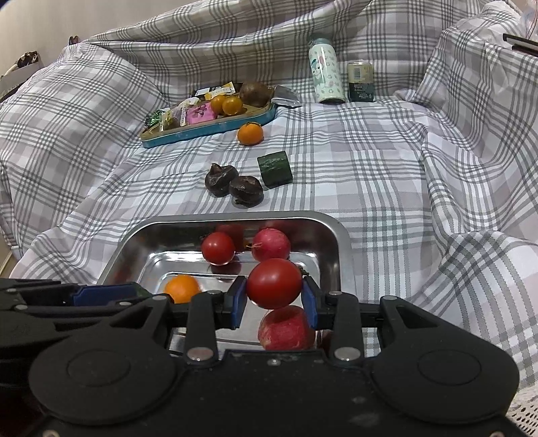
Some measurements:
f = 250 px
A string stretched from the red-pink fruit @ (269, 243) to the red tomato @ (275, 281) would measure 9.9 centimeters.
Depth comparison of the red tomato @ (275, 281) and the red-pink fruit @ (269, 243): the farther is the red-pink fruit.
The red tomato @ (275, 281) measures 3.1 centimeters across.
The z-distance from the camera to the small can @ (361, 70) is 45.5 centimeters.
